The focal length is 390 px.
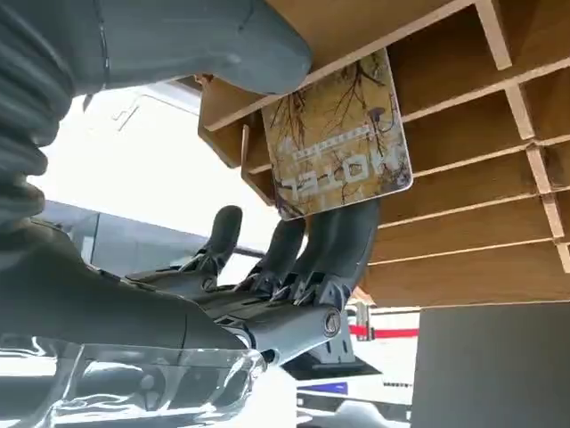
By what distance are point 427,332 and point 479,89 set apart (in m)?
0.223

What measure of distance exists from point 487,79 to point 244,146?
92 millimetres

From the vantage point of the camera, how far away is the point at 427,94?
11.1 cm

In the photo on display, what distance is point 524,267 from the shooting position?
0.170 m

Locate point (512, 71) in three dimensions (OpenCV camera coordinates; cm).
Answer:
(5.9, -3.7, 9.5)

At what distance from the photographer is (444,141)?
13.1 cm

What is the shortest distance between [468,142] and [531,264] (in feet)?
0.267

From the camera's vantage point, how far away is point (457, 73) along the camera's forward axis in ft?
0.349

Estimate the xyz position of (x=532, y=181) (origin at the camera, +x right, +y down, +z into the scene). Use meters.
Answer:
(0.087, -0.011, 0.130)

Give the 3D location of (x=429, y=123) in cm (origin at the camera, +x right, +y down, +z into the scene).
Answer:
(5.2, -3.3, 13.6)

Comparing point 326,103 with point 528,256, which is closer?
point 326,103

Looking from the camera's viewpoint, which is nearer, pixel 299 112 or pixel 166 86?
pixel 299 112

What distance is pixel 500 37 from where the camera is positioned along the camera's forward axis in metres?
0.088

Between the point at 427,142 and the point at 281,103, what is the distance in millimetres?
54

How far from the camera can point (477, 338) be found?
0.837 feet

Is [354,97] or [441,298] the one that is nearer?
[354,97]

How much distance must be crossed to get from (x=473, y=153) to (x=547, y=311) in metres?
0.176

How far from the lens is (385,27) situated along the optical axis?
0.312 feet

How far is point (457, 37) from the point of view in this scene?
10.9cm

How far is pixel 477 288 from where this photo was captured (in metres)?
0.180

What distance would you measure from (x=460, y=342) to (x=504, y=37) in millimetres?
226

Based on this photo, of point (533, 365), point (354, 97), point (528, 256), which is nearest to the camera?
point (354, 97)

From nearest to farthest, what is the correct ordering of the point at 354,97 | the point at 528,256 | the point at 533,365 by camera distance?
the point at 354,97 < the point at 528,256 < the point at 533,365
